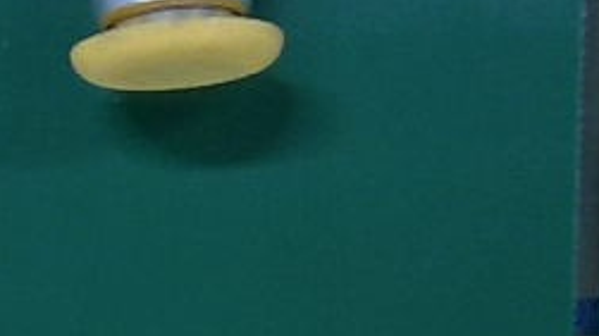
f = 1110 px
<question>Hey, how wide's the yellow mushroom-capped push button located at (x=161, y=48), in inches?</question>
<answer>Approx. 0.6 inches.</answer>
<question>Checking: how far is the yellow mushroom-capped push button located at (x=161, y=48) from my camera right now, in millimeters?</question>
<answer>Approx. 191 millimeters.</answer>
